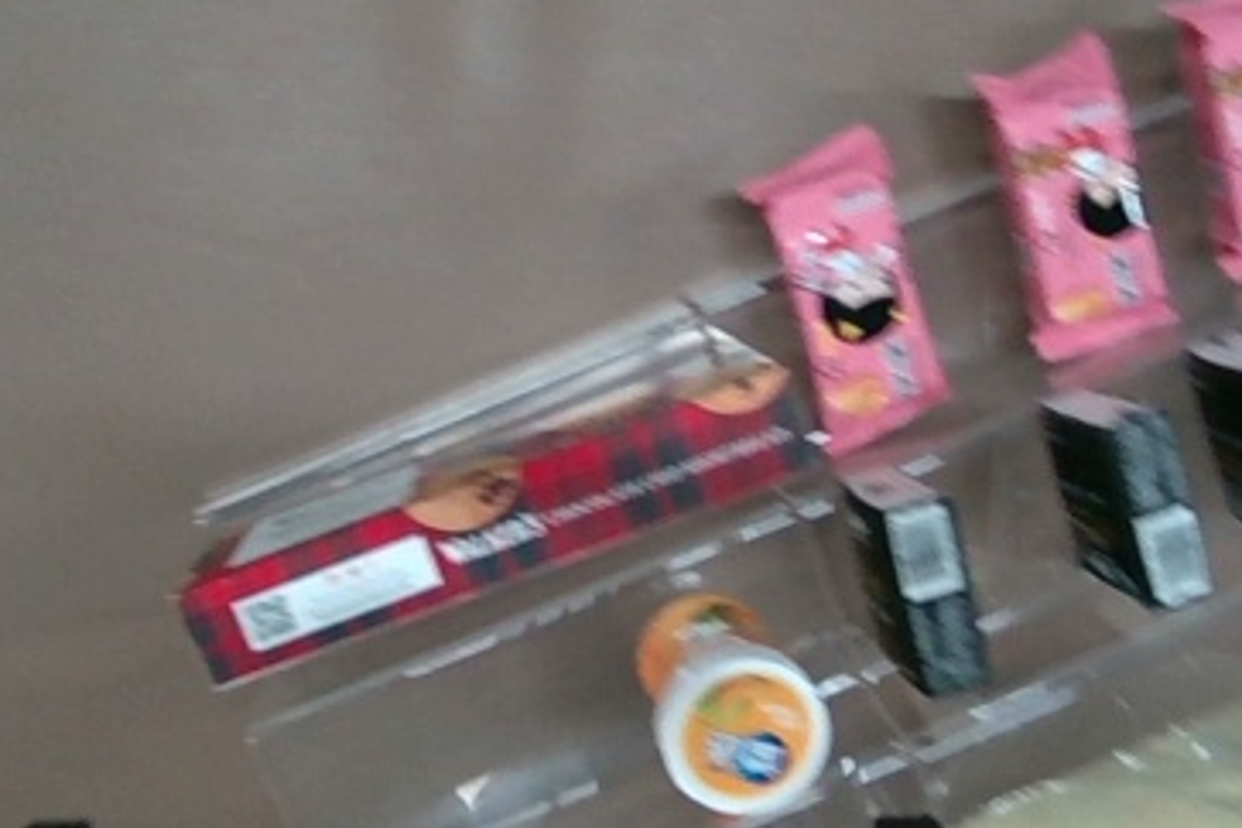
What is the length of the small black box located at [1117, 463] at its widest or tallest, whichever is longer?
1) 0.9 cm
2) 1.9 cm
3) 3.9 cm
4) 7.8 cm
4

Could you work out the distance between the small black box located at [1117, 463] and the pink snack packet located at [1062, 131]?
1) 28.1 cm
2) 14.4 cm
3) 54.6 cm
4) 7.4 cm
2

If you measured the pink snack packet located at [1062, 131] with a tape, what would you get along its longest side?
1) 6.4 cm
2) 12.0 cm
2

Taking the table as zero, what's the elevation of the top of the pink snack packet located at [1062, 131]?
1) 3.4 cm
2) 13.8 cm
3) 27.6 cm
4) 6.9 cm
4

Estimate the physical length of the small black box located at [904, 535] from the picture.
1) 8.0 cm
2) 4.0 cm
1

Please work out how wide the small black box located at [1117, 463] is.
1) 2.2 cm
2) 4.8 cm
2

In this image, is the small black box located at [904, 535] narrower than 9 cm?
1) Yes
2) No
1

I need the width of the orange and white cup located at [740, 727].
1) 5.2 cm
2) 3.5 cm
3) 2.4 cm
1

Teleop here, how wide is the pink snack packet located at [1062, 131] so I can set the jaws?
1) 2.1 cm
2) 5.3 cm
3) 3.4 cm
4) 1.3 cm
2

